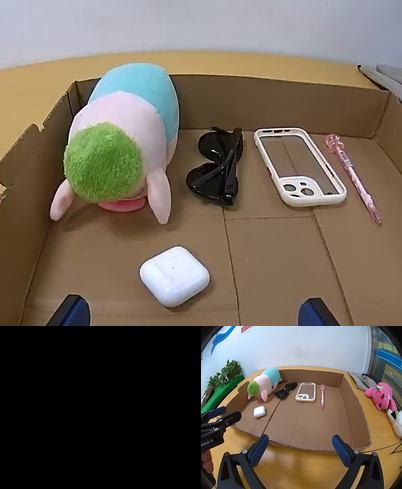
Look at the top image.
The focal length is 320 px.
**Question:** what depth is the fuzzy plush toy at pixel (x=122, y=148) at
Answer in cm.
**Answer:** Around 23.4 centimetres

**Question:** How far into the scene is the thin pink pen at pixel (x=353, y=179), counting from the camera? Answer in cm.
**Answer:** Around 35.4 centimetres

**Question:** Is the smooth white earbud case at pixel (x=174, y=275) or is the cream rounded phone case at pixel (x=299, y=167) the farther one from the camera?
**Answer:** The cream rounded phone case

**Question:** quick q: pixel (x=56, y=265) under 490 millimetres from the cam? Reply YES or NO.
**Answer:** YES

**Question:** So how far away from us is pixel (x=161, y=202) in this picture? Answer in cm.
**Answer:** Around 26.5 centimetres

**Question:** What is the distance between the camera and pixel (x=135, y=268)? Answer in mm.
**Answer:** Around 247 millimetres

